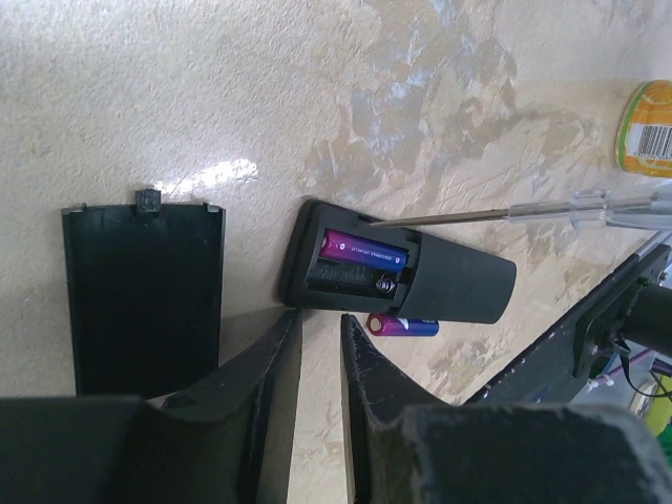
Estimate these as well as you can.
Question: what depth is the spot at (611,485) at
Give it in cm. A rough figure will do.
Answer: 3

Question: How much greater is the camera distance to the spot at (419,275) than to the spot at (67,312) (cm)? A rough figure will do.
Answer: 7

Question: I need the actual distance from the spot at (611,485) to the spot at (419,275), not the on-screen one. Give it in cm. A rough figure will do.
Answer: 14

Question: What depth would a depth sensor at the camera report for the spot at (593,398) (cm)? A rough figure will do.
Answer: 48

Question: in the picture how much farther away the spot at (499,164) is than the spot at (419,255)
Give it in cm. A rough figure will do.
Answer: 4

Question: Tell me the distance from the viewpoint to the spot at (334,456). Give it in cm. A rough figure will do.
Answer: 20

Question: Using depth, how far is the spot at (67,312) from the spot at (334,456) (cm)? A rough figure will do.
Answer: 14

